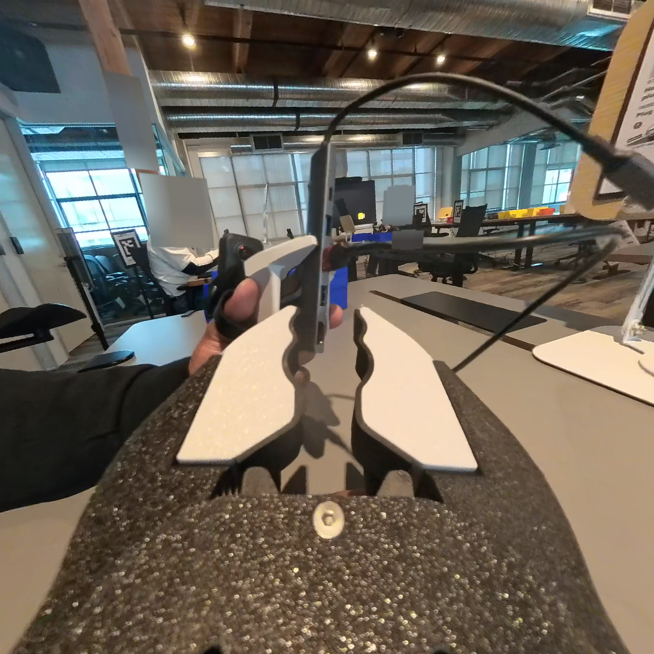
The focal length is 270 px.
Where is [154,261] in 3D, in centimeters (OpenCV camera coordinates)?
(-120.0, -45.7, 190.5)

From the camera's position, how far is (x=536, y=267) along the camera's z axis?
4.21 m

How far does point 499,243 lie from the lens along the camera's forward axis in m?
0.12

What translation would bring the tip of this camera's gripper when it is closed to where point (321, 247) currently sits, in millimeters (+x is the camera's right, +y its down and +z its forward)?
(-3, -37, 21)

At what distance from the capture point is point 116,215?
14.575ft

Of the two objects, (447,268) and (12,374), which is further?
(447,268)

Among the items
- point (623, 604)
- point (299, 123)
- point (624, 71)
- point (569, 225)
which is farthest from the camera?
point (299, 123)

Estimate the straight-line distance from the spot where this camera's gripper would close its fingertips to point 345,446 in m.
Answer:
0.14

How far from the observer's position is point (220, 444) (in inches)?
2.54

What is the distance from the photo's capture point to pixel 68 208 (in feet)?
13.65

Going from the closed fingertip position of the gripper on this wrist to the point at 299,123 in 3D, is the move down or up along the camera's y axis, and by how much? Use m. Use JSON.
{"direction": "up", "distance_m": 3.622}

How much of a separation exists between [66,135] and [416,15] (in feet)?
14.46

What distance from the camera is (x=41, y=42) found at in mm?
2852

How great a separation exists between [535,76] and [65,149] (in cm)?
751.0

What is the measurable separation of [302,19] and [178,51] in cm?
169.4

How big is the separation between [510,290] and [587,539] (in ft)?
12.45

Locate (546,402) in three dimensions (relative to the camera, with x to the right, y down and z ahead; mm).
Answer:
(200, 69, 250)

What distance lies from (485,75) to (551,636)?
22.524ft

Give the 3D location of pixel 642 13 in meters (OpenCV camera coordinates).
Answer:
(0.343, -0.340, 0.298)

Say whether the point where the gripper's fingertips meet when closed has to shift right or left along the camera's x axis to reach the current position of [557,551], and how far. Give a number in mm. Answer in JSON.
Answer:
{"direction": "right", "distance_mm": 41}

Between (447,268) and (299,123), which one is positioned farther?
(299,123)

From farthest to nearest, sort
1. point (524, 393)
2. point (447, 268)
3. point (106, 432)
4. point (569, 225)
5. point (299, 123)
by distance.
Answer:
point (299, 123) > point (569, 225) > point (447, 268) > point (524, 393) > point (106, 432)

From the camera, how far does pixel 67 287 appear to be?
322.7cm

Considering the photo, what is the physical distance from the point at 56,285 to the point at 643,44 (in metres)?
4.29

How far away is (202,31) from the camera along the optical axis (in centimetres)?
326.3

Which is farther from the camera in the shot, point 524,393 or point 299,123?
point 299,123

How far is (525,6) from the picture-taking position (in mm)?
2523
